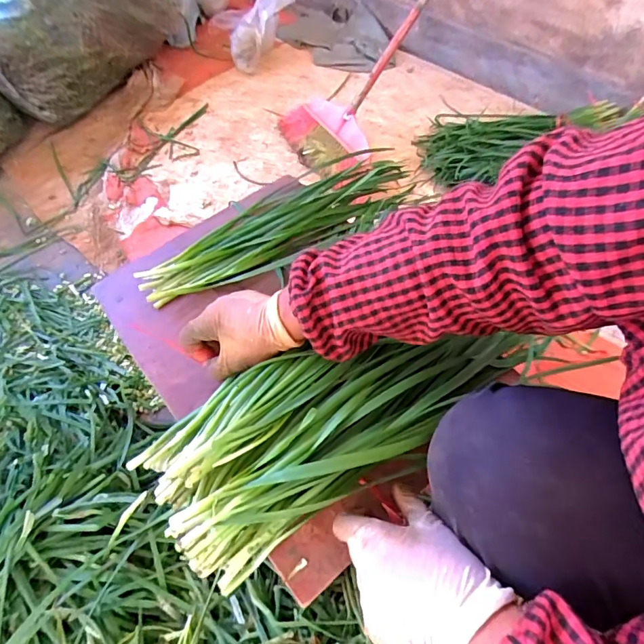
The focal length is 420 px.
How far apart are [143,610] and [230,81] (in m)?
1.327

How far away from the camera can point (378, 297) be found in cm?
33.6

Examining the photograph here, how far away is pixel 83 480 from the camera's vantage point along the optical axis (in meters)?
0.588

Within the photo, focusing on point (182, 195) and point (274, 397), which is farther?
point (182, 195)

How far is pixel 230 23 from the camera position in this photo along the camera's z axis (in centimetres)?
139.0

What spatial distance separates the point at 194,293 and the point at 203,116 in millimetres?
925

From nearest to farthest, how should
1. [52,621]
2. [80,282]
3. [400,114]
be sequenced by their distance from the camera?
1. [52,621]
2. [80,282]
3. [400,114]

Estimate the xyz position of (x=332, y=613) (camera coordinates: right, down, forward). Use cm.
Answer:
(1.3, 35.3, 50.9)

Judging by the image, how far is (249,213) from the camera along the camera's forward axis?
585mm

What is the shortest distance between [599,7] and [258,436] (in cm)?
124.2

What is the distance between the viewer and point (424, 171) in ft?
3.398

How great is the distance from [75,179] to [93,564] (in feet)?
3.093

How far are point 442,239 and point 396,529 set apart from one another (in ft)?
0.717

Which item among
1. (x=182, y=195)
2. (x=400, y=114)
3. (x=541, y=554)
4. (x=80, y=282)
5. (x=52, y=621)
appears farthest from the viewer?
(x=400, y=114)

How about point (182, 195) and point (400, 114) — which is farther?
point (400, 114)

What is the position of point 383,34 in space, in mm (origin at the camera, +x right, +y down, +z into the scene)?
(191, -893, 1306)

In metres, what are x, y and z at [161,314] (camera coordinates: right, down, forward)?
(-0.195, -0.009, 0.511)

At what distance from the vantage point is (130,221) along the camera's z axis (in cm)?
101.7

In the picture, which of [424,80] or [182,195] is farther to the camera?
[424,80]

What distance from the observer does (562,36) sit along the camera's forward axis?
3.449 ft

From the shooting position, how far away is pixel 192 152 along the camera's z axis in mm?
1153

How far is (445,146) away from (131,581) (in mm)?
1074

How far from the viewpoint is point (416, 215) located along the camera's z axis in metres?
0.327
